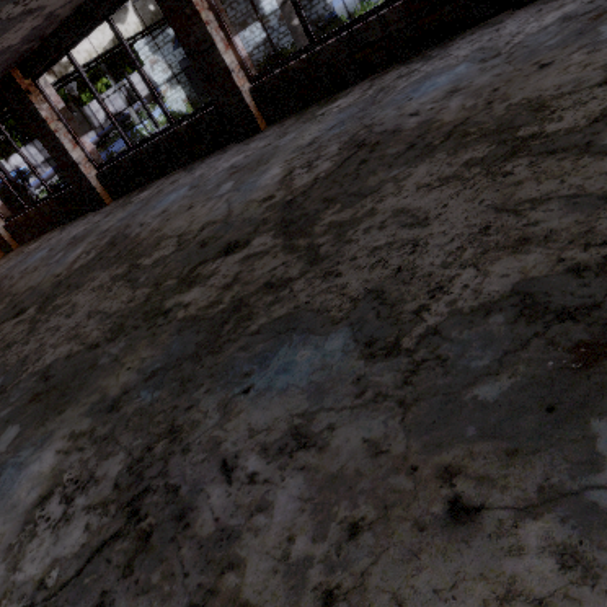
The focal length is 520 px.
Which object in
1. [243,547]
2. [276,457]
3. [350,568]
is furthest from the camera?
[276,457]

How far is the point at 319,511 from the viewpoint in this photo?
2193 mm

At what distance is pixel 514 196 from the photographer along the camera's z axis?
353 centimetres

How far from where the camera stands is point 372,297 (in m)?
3.35

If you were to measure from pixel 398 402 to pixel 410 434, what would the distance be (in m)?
0.22

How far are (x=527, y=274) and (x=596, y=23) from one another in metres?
3.69

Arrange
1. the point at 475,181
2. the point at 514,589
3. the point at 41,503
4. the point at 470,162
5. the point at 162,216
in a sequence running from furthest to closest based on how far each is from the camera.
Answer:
the point at 162,216
the point at 470,162
the point at 475,181
the point at 41,503
the point at 514,589

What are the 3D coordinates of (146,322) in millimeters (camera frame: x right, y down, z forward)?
(-1524, 189, 4835)

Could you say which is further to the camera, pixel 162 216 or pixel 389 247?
pixel 162 216

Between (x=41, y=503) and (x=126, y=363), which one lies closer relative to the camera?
(x=41, y=503)

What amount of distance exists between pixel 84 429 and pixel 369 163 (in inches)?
141

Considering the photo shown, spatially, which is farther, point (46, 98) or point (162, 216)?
point (46, 98)

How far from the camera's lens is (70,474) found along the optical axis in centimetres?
330

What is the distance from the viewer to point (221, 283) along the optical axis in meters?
4.71

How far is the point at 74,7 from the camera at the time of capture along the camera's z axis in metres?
8.80

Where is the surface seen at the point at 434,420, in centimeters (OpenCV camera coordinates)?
(55, 51, 233)

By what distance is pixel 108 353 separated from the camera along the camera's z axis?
4671mm

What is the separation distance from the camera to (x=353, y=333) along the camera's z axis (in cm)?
313

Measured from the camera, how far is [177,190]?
29.4 feet

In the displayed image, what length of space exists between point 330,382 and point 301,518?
32.6 inches

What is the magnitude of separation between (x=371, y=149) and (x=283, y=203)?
3.39ft

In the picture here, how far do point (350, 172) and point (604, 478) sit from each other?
13.3 ft

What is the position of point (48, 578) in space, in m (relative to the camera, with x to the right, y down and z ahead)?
(-1.39, 1.50, 2.58)
